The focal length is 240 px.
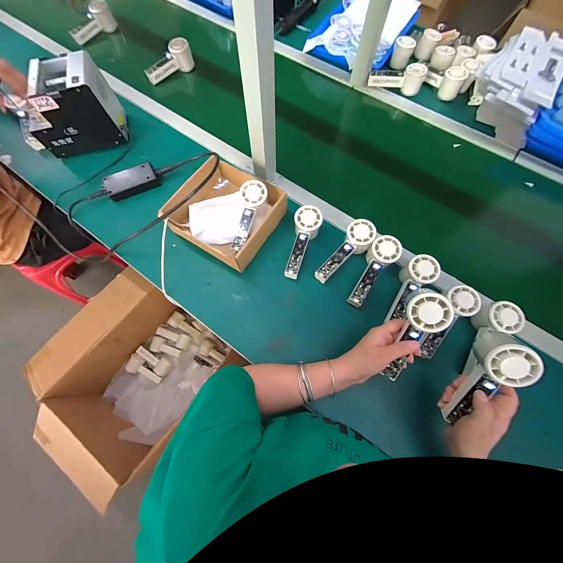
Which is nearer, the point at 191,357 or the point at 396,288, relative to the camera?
the point at 396,288

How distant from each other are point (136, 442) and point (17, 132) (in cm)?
95.8

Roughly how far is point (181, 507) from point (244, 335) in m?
0.323

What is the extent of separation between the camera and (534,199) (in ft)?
2.525

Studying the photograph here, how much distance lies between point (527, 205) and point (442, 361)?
0.762 meters

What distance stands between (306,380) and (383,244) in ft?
0.967

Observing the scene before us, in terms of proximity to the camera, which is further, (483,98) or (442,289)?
(483,98)

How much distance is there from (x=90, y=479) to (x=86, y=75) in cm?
101.2

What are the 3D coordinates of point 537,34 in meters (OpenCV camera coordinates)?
(0.665, -0.640, 0.631)

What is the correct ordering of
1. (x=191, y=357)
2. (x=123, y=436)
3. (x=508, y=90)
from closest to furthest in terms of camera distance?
1. (x=508, y=90)
2. (x=123, y=436)
3. (x=191, y=357)

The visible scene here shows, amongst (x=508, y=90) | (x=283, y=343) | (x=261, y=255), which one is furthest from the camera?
(x=508, y=90)

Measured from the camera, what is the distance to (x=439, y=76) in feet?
2.223

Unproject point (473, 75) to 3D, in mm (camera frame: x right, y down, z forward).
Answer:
(512, -551, 650)

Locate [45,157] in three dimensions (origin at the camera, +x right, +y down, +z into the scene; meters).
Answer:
(-0.607, -0.320, 0.626)

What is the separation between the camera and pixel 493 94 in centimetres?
59.8

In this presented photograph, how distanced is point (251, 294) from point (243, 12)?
16.70 inches

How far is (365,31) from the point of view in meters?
0.620

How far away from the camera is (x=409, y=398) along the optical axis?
1.439 feet

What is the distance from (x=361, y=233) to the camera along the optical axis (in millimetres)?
487

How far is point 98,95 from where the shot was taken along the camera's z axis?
537mm

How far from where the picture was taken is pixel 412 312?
35.3 cm

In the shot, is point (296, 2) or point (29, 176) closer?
point (29, 176)

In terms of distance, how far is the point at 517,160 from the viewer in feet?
2.074
